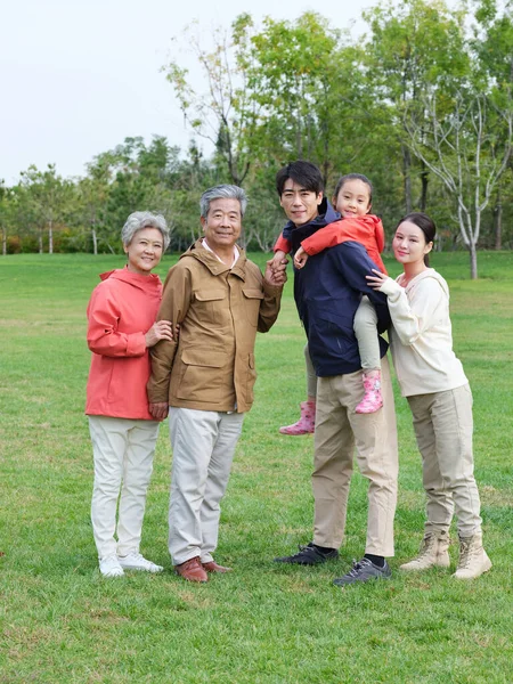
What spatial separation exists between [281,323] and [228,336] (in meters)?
16.2

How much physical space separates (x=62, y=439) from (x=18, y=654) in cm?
496

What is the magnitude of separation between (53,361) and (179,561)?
375 inches

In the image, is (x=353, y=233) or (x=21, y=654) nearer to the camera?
(x=21, y=654)

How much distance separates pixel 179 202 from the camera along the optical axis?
55188 millimetres

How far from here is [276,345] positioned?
16141mm

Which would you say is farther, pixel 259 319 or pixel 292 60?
pixel 292 60

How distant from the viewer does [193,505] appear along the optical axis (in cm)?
462

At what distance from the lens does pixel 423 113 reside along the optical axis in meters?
34.9

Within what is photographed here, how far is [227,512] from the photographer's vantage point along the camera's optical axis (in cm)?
603

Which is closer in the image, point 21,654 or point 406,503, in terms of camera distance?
point 21,654

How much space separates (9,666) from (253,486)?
354cm

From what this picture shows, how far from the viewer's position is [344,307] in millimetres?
4488

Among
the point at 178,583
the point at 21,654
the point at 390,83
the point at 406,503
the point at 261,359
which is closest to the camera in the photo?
the point at 21,654

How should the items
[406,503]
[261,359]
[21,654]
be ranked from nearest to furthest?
[21,654] → [406,503] → [261,359]

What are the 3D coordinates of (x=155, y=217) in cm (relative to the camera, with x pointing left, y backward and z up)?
(53, -477, 65)

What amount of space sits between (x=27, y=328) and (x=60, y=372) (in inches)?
254

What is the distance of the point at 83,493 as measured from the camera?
6543 millimetres

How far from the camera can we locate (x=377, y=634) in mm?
3750

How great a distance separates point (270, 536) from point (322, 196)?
2.09 metres

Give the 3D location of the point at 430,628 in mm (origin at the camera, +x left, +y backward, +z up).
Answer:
(-730, -3840, -1204)

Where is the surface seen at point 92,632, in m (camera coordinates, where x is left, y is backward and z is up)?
(0.68, -3.79, -1.20)

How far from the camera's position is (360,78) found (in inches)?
1464
